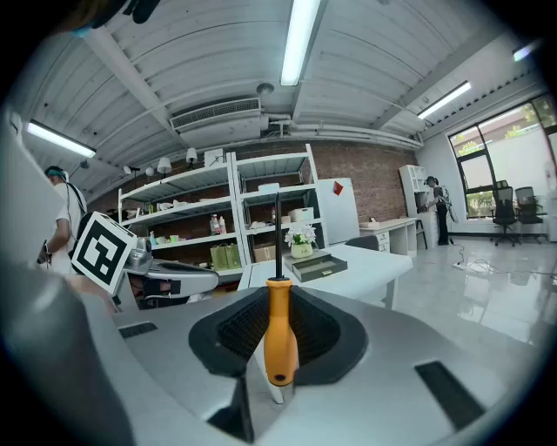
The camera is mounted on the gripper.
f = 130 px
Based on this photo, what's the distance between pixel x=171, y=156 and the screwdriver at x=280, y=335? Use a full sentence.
A straight line from pixel x=171, y=156 to the screwdriver at x=280, y=335 would be 2.90 metres long.

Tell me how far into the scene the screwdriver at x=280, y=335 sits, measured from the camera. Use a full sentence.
The range from the camera to the screwdriver at x=280, y=335 is 0.10 metres.

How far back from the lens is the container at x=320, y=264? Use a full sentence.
From where the picture was taken, the container at x=320, y=264 is about 0.69 metres away.

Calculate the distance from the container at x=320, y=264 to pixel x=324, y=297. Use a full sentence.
Going straight from the container at x=320, y=264 to pixel x=324, y=297 covers 0.66 metres.

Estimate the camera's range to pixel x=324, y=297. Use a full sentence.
Seen from the camera, pixel x=324, y=297 lies at a depth of 0.08 metres.

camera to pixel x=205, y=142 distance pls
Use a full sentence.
Pixel x=205, y=142 appears at a camera distance of 1.79 metres.

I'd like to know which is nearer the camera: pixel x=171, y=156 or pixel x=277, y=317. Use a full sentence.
Measured from the camera, the closer of pixel x=171, y=156 and pixel x=277, y=317 is pixel x=277, y=317.

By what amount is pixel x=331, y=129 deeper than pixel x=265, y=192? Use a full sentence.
From the viewpoint, pixel x=331, y=129 is farther than pixel x=265, y=192 by approximately 0.42 metres.

